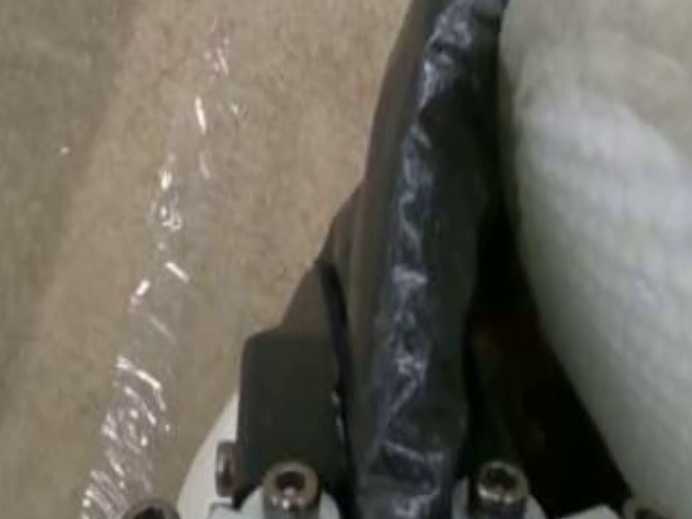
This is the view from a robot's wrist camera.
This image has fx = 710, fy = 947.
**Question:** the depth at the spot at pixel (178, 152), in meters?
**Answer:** It's roughly 0.532 meters from the lens.

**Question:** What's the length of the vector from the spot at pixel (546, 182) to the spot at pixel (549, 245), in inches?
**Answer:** I get 0.3 inches.

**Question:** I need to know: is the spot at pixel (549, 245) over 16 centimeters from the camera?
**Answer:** no

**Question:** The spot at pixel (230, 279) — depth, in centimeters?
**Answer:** 50.9 centimeters or so.

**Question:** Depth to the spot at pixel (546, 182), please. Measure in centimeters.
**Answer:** Its depth is about 12.3 centimeters.

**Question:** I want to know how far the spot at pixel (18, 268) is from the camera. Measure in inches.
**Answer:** Depth: 18.6 inches.

